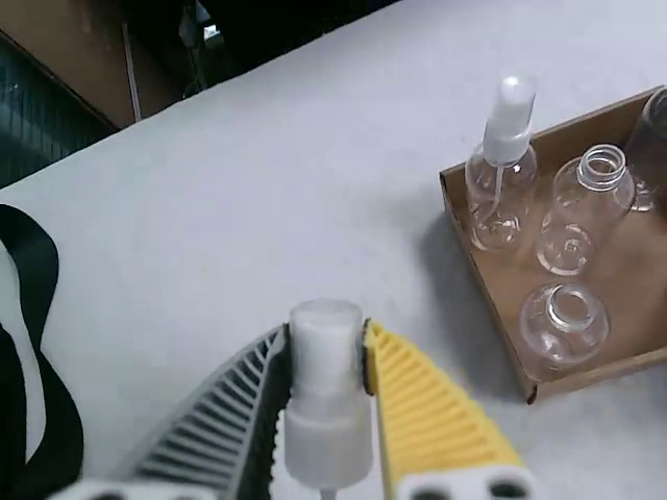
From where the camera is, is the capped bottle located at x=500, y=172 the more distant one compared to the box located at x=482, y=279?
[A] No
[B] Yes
[A] No

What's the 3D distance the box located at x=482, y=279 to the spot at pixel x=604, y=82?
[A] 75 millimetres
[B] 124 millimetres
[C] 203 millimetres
[C] 203 millimetres

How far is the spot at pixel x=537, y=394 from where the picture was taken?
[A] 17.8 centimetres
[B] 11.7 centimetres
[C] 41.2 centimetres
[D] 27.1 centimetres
[D] 27.1 centimetres

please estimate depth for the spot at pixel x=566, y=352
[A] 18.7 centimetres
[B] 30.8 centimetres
[B] 30.8 centimetres

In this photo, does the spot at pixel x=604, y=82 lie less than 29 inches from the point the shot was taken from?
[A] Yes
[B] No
[A] Yes

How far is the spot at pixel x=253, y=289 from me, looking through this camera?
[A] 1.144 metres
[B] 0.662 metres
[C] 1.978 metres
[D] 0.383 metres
[D] 0.383 metres

